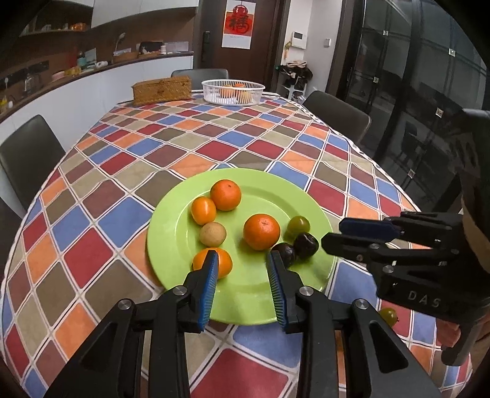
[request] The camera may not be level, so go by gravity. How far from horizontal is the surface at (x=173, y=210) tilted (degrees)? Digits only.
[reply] 18
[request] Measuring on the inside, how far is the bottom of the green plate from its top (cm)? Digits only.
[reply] 1.6
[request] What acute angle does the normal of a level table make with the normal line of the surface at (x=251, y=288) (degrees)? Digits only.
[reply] 24
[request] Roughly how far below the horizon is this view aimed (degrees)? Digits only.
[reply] 42
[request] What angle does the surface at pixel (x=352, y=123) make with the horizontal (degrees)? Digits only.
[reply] 64
